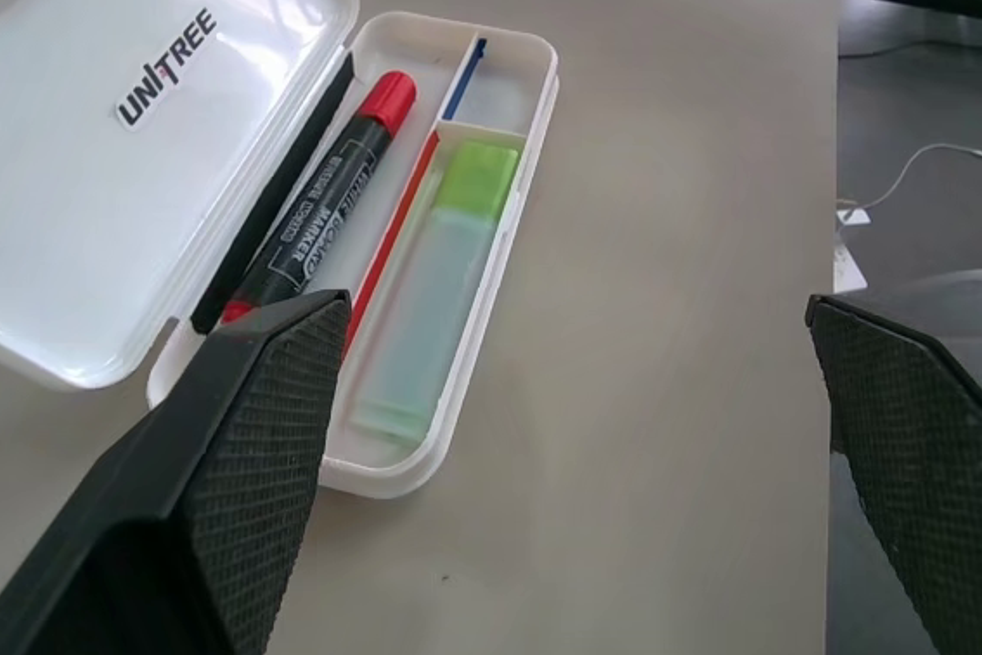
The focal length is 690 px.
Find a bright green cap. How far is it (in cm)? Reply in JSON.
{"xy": [475, 186], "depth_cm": 25.4}
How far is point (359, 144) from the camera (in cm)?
25.3
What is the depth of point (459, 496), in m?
0.20
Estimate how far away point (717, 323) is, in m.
0.23
